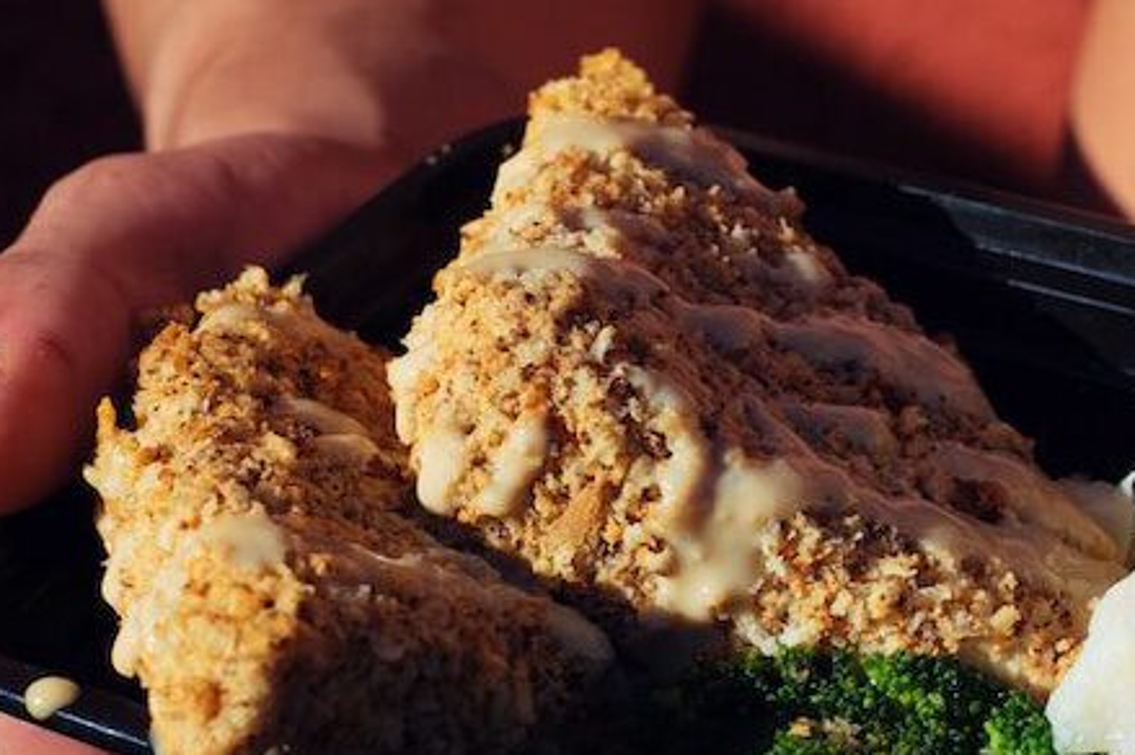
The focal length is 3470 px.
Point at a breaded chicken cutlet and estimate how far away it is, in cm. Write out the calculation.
Pixel: (722, 414)
Opposite edges: (464, 239), (1074, 647)
Size in pixels = √((1074 - 464)² + (647 - 239)²) = 734 px
True size ≈ 9.0 cm
Depth = focal length × true size / size in pixels = 3470 × 9.0 / 734 = 42.5 cm
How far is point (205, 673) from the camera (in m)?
0.378
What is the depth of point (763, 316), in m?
0.452
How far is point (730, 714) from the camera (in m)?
0.411
